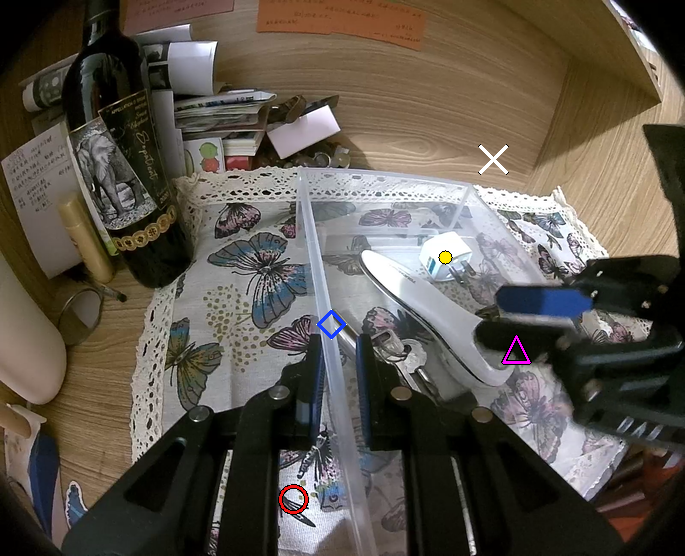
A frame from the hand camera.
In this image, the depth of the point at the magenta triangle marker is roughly 96 millimetres.
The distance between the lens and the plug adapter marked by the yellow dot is 209 millimetres.
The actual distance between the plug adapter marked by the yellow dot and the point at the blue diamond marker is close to 143 millimetres.
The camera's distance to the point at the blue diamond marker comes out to 105 millimetres.
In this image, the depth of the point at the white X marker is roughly 388 millimetres.
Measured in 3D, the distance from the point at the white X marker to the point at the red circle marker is 535 millimetres.
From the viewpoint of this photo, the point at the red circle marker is 105 millimetres away.
